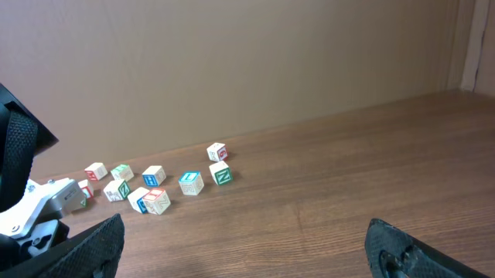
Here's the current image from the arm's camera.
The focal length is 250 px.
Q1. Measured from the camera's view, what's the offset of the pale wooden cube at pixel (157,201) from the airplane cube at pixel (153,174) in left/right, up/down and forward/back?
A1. 3.4 centimeters to the right; 3.2 centimeters down; 7.6 centimeters back

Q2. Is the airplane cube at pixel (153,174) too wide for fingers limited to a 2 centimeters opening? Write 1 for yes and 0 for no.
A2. 1

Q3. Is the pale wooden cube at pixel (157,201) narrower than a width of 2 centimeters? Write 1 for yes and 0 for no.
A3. 0

